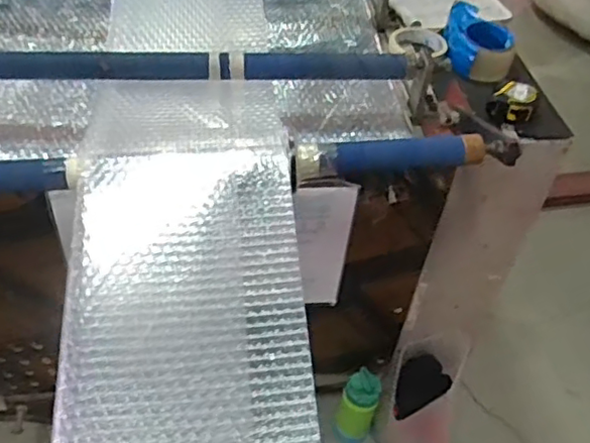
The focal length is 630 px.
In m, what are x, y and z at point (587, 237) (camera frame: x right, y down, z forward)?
(0.873, 0.048, 1.873)

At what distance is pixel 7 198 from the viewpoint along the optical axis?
0.825 metres

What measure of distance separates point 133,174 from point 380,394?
2.623 ft

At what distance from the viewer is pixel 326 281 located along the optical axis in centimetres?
104.4

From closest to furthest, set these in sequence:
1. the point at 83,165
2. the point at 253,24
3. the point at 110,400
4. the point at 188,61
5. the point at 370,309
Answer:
1. the point at 110,400
2. the point at 83,165
3. the point at 188,61
4. the point at 253,24
5. the point at 370,309

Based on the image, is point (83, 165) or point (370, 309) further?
point (370, 309)

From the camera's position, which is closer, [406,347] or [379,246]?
[379,246]

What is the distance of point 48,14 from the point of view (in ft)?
3.526

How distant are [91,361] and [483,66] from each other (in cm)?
76.2

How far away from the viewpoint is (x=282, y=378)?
0.574m

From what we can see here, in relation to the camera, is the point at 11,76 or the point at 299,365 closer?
the point at 299,365

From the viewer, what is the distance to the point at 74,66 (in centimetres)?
84.8

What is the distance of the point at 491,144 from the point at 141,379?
1.573 feet

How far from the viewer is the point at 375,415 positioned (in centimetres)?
131.5

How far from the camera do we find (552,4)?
2.586 m

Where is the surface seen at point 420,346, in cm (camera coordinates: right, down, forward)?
(24.8, 24.8, 124.7)

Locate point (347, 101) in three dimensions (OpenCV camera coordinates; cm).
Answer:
(7.8, -17.9, 93.4)

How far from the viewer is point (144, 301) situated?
1.946ft

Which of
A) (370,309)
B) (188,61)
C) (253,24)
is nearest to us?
(188,61)

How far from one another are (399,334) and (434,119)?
1.568 ft

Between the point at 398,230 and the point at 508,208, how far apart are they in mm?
170

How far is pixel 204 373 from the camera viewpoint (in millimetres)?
571

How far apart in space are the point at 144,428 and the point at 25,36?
2.463 feet
